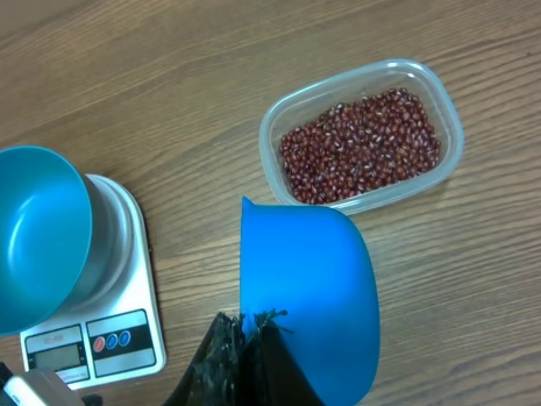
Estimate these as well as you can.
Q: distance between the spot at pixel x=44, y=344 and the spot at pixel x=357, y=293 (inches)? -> around 15.5 inches
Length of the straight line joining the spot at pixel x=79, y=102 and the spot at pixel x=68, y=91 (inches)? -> around 1.1 inches
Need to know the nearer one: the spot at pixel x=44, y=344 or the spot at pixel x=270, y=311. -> the spot at pixel x=270, y=311
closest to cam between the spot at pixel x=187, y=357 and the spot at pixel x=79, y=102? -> the spot at pixel x=187, y=357
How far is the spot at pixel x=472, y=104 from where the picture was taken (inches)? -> around 14.9 inches
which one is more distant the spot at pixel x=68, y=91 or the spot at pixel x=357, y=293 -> the spot at pixel x=68, y=91
